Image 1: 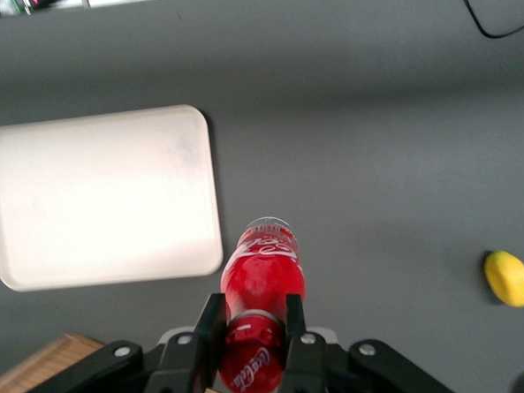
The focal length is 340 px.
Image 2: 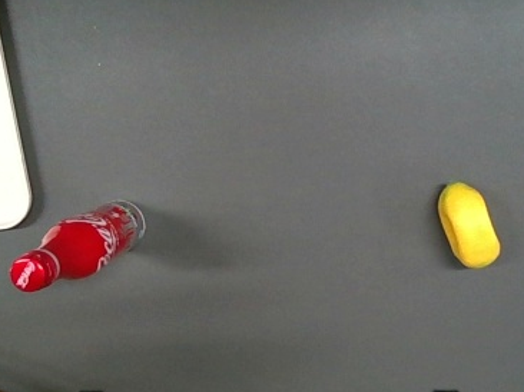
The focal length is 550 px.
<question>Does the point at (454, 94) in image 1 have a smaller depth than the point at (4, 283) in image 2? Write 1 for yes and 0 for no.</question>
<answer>1</answer>
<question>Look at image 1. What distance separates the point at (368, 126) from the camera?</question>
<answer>20.5 in</answer>
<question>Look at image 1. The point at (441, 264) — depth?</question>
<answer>20.7 in</answer>
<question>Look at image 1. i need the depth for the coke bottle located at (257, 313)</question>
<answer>5.6 in</answer>
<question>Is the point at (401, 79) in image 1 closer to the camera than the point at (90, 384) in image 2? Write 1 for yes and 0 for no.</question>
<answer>1</answer>
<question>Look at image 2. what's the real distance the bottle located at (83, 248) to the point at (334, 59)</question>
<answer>11.4 in</answer>
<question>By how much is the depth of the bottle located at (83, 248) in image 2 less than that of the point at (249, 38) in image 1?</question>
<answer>2.7 in</answer>
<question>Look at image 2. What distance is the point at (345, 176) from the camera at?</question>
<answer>21.7 in</answer>
